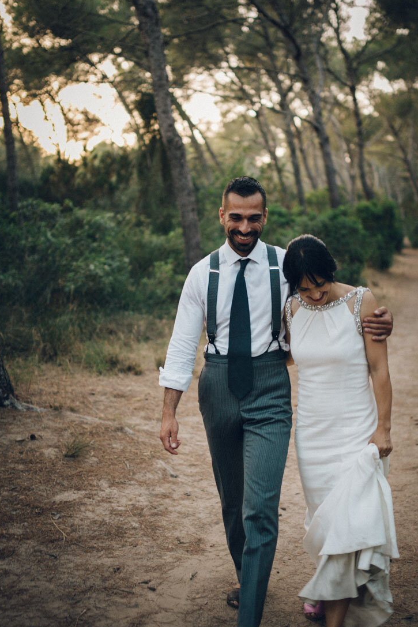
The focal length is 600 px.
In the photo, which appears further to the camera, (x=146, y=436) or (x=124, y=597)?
(x=146, y=436)

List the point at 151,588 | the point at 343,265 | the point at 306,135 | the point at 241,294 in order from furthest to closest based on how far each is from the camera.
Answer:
the point at 306,135
the point at 343,265
the point at 151,588
the point at 241,294

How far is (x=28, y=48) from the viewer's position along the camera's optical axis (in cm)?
1480

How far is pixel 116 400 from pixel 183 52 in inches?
553

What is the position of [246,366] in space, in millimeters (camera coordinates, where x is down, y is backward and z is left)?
(239, -2734, -170)

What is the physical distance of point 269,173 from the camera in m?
18.1

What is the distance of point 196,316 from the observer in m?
2.96

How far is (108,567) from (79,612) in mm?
494

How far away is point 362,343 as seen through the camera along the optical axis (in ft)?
8.75

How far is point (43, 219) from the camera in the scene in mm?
10808

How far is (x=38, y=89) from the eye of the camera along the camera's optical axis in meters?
15.0

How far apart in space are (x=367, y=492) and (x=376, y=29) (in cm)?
2275

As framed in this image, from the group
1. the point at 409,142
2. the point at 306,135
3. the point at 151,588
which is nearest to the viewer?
the point at 151,588

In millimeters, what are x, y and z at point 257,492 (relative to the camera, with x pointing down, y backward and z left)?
(763, -2590, -207)

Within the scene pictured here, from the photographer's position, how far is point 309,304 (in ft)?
8.96

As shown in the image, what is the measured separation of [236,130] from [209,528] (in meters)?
36.9

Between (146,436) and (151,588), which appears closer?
(151,588)

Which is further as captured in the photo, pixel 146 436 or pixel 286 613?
pixel 146 436

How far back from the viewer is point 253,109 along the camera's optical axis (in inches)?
587

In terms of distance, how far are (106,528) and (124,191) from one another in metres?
11.5

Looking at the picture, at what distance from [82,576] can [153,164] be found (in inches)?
461

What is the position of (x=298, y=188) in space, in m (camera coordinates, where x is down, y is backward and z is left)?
(-3.82, -18.38, -2.76)

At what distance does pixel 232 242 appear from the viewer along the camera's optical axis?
2845mm
